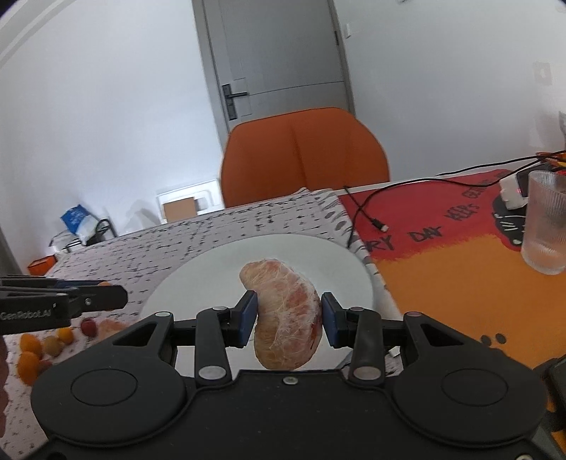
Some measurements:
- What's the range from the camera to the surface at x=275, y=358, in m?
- I'd say 0.114 meters.
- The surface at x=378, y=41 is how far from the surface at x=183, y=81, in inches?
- My estimate is 46.7 inches.
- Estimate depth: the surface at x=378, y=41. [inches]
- The depth is 37.9 inches.
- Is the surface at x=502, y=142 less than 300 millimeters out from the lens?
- No
